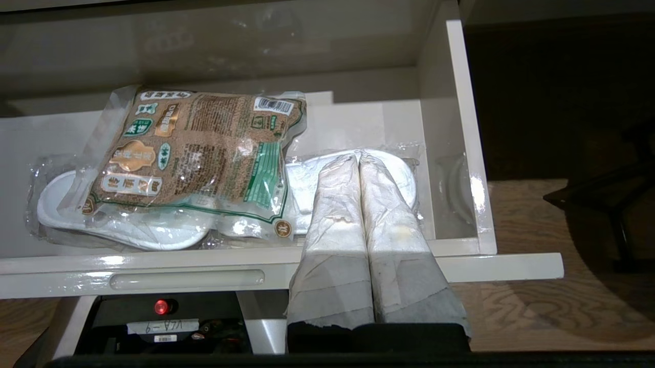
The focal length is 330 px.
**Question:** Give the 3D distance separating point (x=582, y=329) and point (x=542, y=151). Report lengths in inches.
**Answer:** 18.1 inches

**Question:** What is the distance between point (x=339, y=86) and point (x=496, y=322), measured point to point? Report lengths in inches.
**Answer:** 27.7 inches

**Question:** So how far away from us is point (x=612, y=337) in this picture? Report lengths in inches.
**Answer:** 31.7 inches

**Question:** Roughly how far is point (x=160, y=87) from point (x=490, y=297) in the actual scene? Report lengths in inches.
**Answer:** 34.0 inches

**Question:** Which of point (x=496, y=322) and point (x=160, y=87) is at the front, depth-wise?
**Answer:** point (x=160, y=87)

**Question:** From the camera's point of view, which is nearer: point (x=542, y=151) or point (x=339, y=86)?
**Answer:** point (x=339, y=86)

